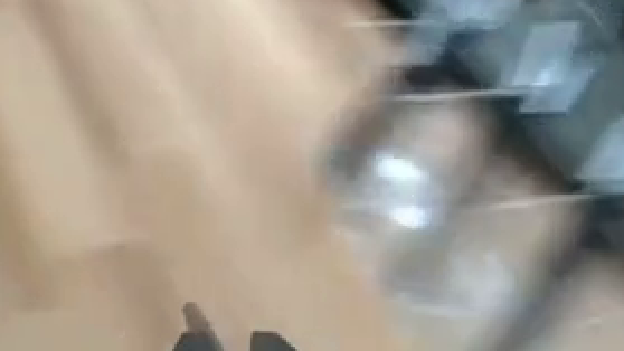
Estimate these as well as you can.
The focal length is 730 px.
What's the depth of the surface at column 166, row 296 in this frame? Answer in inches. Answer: 12.7 in or so.
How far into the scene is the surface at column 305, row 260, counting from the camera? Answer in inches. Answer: Roughly 14.3 in.
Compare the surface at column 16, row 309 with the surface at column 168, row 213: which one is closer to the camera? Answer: I'd say the surface at column 16, row 309.
